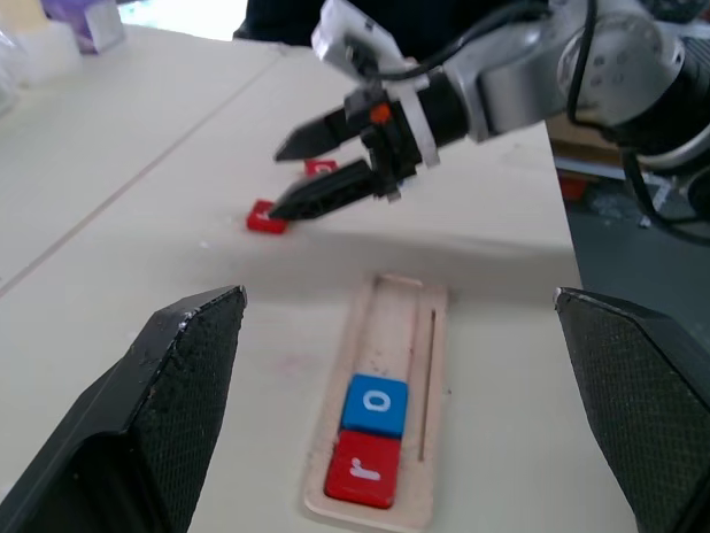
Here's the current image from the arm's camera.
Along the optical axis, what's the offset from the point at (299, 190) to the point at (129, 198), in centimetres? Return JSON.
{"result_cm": 5.0}
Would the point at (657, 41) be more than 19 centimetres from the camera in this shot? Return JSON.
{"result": true}
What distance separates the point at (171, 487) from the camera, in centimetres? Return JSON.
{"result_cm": 6.6}
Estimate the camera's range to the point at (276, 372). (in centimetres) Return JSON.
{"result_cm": 24.3}
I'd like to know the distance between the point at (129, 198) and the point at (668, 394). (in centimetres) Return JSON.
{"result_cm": 37.3}
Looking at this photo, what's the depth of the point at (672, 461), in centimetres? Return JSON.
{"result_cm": 6.3}
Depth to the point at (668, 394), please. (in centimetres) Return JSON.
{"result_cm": 6.4}
